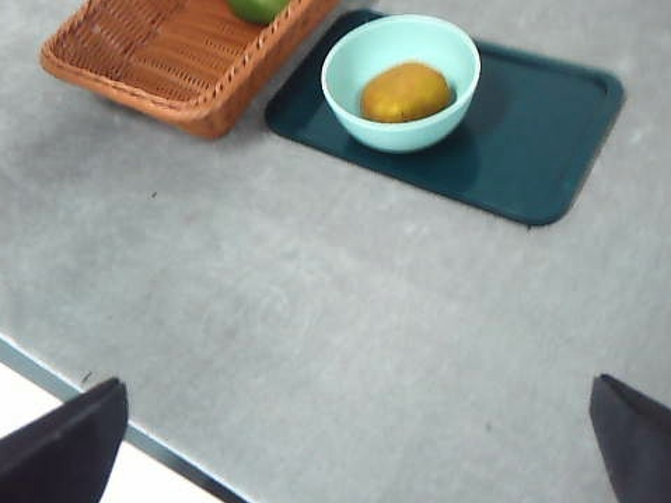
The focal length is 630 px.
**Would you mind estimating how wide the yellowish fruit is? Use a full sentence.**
To fit around the yellowish fruit, the fingers should spread 0.070 m.

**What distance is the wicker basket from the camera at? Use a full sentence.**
By my estimate, the wicker basket is 0.608 m from the camera.

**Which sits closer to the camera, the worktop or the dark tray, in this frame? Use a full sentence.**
Looking at the worktop and the dark tray, the camera sits closer to the worktop.

